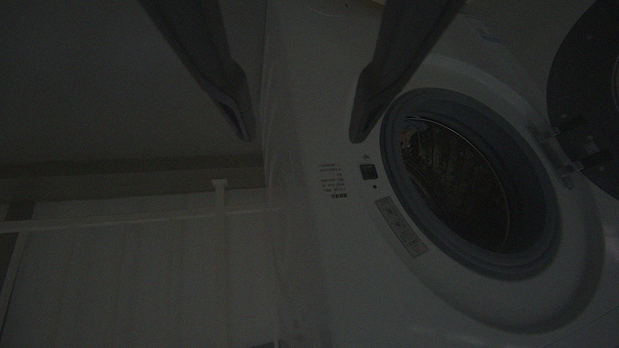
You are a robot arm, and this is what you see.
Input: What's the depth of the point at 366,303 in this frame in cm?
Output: Around 23.0 cm.
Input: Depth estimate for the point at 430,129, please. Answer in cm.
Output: Close to 56.5 cm.
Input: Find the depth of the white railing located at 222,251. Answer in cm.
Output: Looks like 93.8 cm.
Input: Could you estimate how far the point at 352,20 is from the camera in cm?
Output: Roughly 44.1 cm.
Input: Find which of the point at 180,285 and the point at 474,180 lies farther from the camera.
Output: The point at 180,285 is farther.
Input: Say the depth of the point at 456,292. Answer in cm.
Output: That's 26.8 cm.
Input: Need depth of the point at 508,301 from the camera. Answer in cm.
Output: About 27.6 cm.
